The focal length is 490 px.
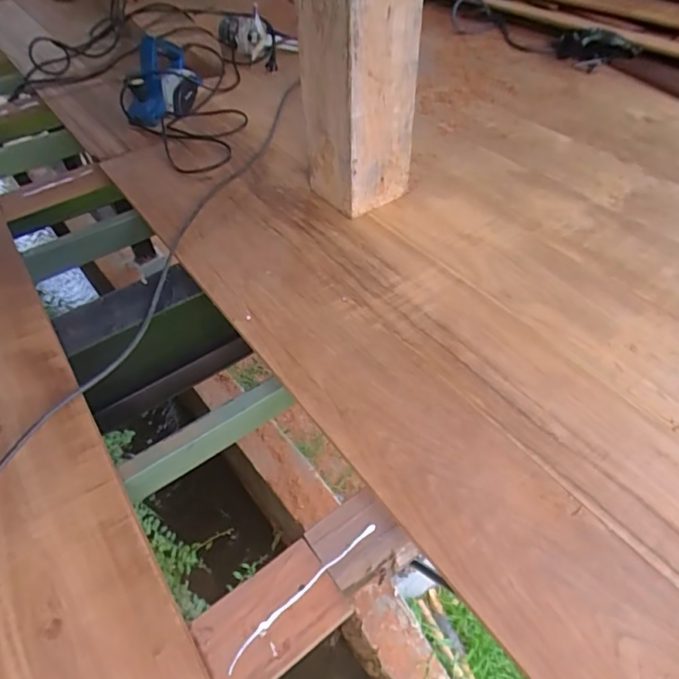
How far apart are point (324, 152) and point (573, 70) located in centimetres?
82.6

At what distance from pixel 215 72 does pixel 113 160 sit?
37.7 cm

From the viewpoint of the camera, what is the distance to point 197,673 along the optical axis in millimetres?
451

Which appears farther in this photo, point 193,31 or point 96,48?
point 96,48

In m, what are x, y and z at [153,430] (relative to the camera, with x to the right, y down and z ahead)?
(-0.332, 0.162, 0.876)

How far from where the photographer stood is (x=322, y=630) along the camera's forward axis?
47.8 cm

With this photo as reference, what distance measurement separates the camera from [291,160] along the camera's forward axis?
1020 millimetres

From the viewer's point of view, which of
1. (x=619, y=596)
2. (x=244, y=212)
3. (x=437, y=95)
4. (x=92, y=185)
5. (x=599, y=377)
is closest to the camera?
(x=619, y=596)

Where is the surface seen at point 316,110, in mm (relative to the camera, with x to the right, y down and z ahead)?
(-37, -367, 789)

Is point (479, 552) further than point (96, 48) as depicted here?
No

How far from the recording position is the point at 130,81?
42.39 inches

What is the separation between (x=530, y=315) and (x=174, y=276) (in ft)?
1.85

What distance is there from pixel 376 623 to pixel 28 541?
247.6cm

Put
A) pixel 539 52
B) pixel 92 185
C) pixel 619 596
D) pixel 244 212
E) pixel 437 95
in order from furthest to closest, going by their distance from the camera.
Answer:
pixel 539 52 > pixel 437 95 > pixel 92 185 > pixel 244 212 > pixel 619 596

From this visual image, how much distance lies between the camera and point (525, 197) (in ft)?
2.95

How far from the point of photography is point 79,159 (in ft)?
3.54

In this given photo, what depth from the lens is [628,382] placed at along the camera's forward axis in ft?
2.08

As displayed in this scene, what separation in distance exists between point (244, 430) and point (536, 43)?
1.28 m

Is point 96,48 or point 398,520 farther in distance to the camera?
point 96,48

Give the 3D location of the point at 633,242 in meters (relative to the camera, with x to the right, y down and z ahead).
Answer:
(0.485, -0.160, 0.813)

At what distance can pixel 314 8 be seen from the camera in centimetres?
67.0

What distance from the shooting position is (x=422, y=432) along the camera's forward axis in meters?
0.60

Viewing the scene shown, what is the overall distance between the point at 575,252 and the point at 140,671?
808mm
